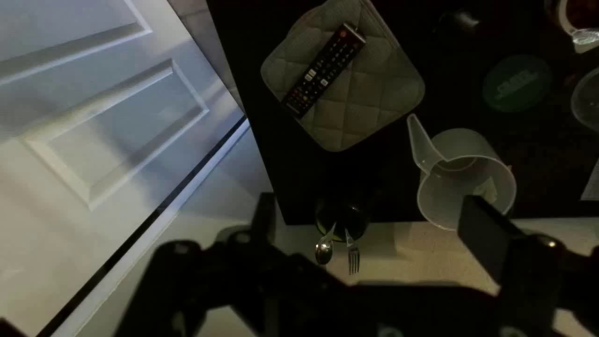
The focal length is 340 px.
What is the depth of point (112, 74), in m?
1.001
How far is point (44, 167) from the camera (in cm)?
76.9
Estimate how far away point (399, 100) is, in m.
0.537
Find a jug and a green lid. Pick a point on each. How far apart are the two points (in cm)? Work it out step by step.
Jug: at (437, 199), depth ≈ 55.7 cm
Green lid: at (517, 83), depth ≈ 49.4 cm
Difference in the image plane ≈ 19.3 cm
Depth difference = 55.7 − 49.4 = 6.3 cm
Total distance = √(difference in the image plane² + depth difference²) = √(19.3² + 6.3²) = 20.3 cm
